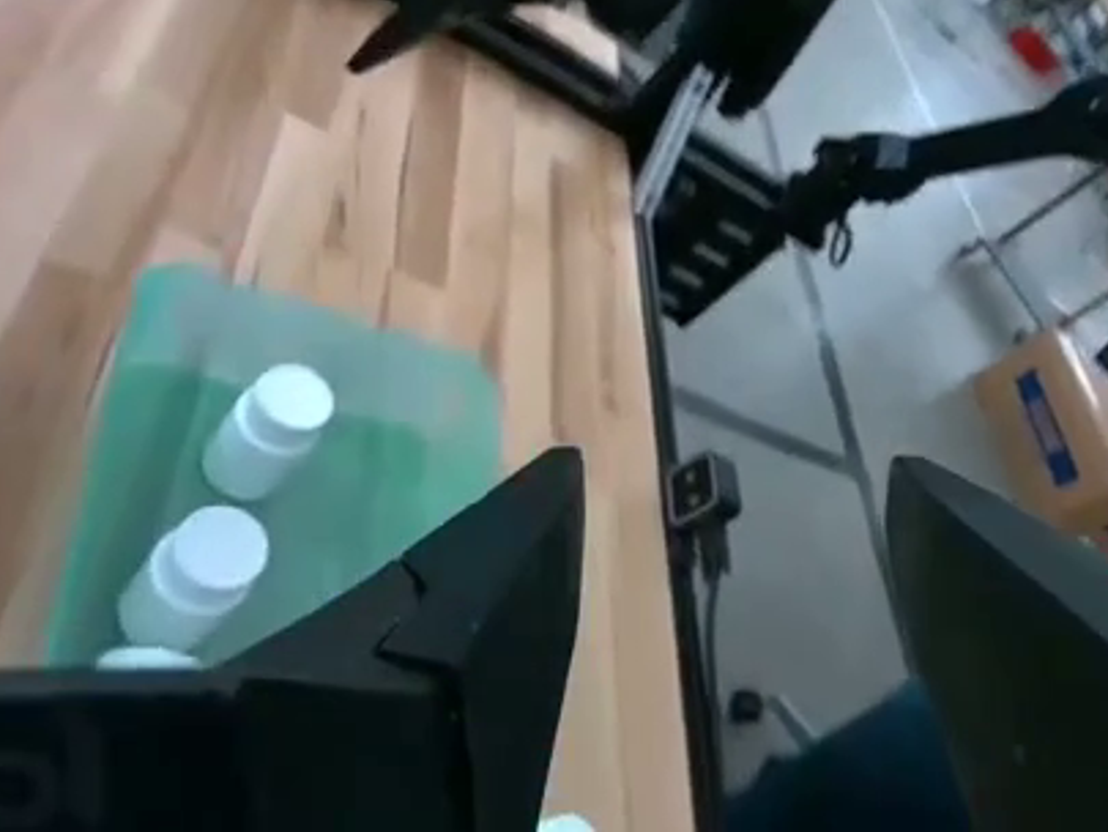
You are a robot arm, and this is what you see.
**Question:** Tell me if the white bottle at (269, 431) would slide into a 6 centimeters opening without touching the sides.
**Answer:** Yes.

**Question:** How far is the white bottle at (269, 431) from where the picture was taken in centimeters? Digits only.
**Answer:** 40.3

